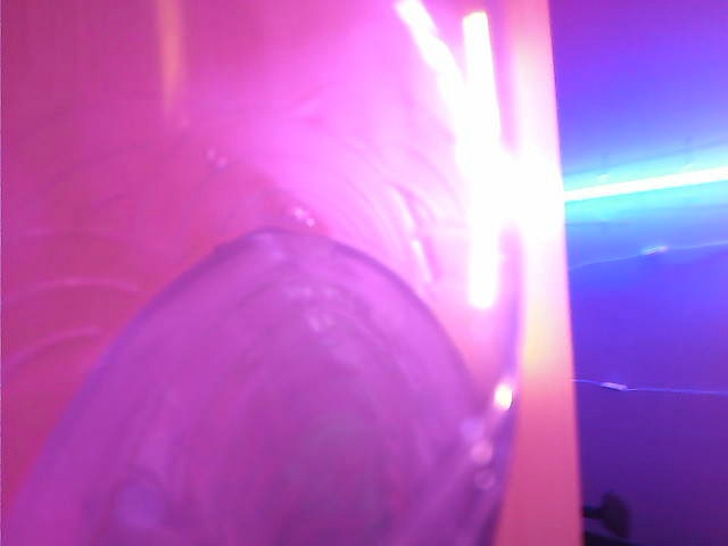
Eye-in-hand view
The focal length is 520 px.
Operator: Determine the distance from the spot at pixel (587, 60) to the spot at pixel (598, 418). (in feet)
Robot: about 3.7 feet
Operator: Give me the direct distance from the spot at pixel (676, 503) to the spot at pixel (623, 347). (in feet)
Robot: about 1.6 feet
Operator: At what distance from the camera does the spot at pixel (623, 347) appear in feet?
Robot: about 5.3 feet
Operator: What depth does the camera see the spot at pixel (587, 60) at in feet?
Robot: about 5.4 feet
